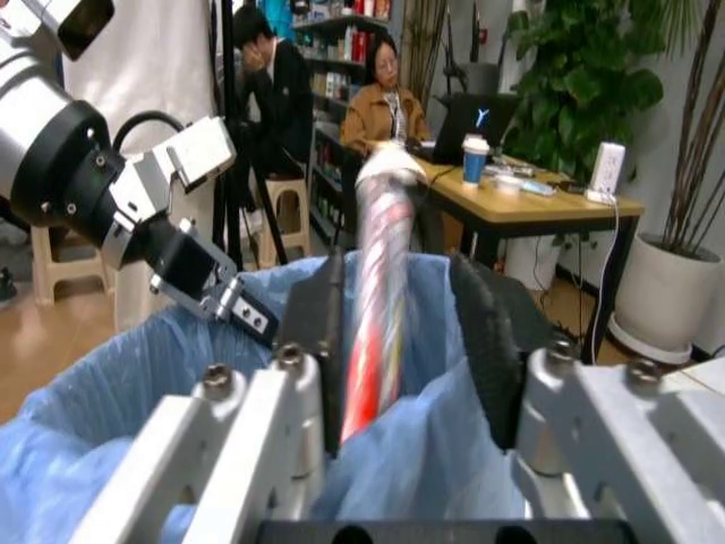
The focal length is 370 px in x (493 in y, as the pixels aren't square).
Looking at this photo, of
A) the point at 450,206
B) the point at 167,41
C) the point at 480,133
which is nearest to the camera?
the point at 167,41

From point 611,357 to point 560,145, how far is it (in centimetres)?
96.6

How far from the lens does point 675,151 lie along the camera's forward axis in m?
2.160

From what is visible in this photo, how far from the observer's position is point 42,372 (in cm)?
155.6

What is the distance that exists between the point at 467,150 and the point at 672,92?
1.780 meters

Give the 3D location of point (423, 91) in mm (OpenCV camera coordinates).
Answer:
(600, -1298, 3478)

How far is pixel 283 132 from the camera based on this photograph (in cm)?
236.6

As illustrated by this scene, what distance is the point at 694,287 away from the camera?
1.810 m

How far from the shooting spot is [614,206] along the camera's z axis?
1349mm

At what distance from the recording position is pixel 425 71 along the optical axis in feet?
11.219

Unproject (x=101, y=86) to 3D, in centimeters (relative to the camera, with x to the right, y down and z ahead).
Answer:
(-45.9, -24.8, 64.4)

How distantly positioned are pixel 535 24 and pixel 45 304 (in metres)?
3.120

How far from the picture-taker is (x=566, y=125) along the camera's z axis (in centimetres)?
212.5

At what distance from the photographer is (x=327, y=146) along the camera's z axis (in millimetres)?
2783

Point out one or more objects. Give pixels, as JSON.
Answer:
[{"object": "red-and-white wrapper", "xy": [380, 295]}]

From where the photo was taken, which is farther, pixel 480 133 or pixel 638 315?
pixel 638 315

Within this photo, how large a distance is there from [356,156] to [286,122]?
559mm

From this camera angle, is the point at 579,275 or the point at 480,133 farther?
the point at 579,275
